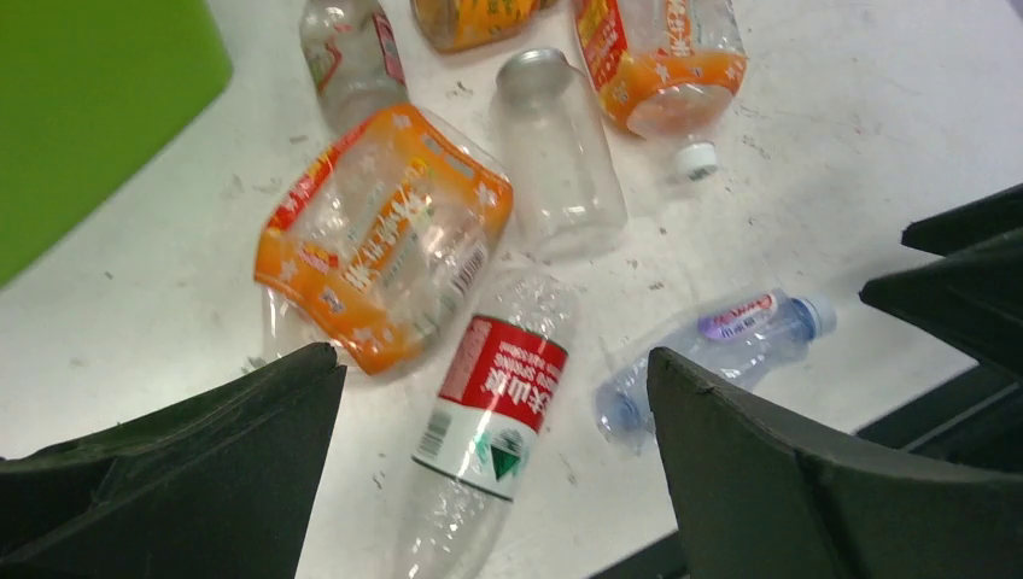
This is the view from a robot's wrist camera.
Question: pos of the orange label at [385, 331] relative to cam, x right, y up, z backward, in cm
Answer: [-7.0, -2.0, -29.8]

